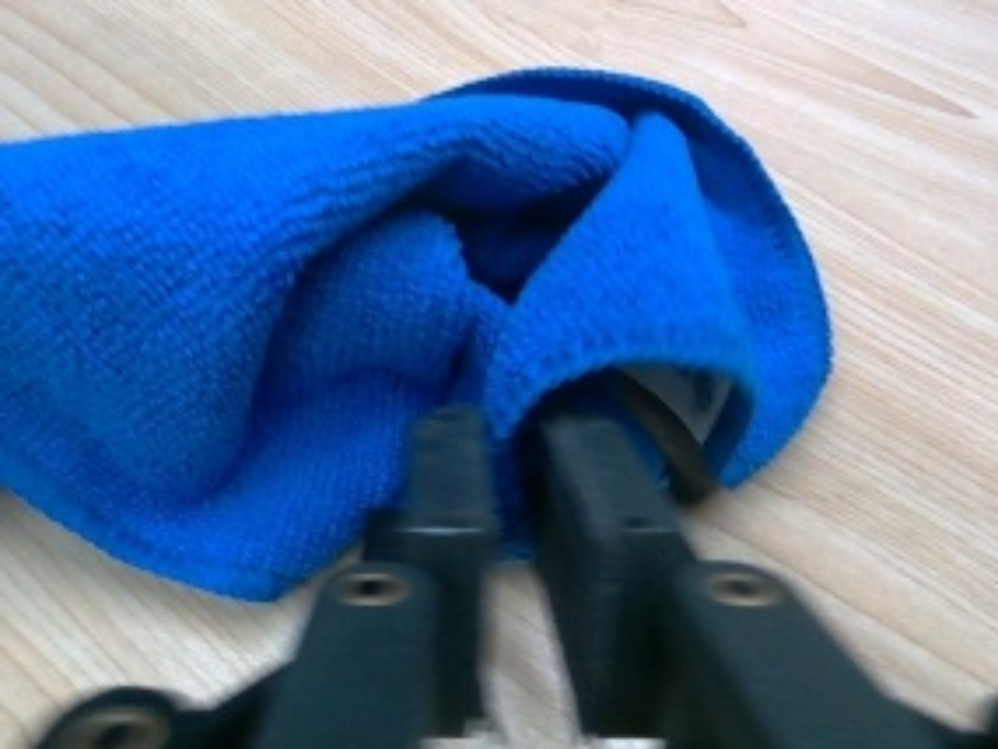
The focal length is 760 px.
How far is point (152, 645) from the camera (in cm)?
13.2
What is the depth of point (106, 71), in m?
0.230
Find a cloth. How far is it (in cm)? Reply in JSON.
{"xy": [232, 334], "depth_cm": 9.4}
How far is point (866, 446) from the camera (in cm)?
15.3
